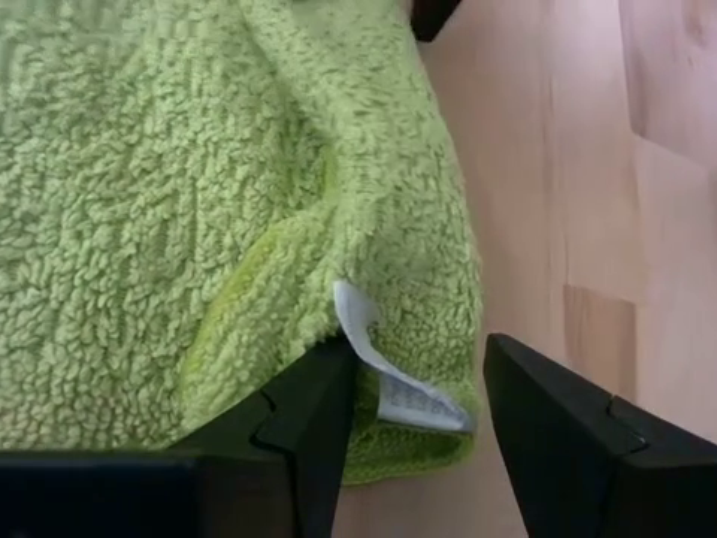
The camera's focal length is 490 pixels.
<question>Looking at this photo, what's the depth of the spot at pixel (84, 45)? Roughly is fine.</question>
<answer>0.11 metres</answer>
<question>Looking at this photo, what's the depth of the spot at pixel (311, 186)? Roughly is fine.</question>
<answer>0.12 metres</answer>
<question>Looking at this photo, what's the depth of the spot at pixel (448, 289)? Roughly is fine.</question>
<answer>0.11 metres</answer>
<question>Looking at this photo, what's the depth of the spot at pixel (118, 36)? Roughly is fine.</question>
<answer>0.11 metres</answer>
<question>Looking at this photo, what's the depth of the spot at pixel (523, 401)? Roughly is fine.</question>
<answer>0.08 metres</answer>
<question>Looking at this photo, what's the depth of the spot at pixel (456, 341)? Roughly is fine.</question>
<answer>0.11 metres</answer>
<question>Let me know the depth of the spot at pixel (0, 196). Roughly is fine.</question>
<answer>0.10 metres</answer>
